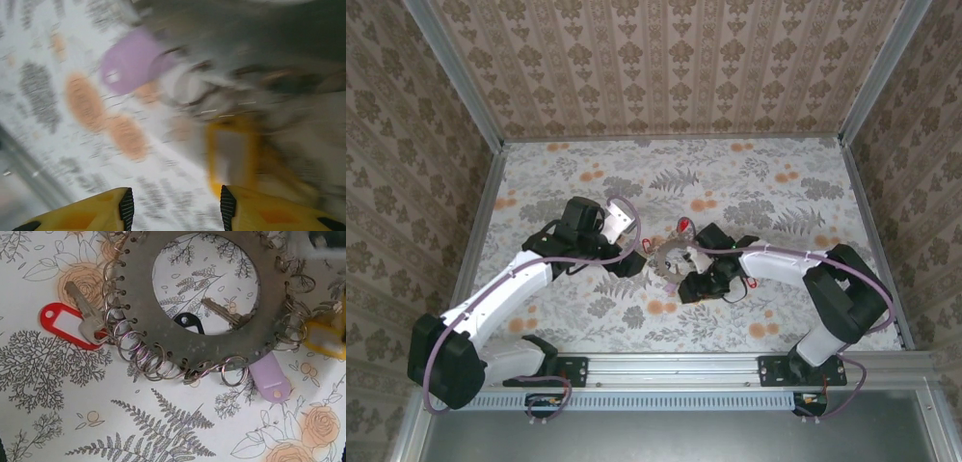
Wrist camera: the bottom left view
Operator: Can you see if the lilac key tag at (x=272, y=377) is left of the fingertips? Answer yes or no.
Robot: no
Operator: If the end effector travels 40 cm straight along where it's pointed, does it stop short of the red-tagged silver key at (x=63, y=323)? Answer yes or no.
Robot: no
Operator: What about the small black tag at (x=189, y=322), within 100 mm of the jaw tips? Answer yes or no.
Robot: no
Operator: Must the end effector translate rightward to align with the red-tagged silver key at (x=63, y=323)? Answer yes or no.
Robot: no
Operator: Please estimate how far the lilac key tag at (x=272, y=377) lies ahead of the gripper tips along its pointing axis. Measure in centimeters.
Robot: 13.6 cm
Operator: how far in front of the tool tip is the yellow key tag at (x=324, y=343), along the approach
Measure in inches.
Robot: 6.5 in
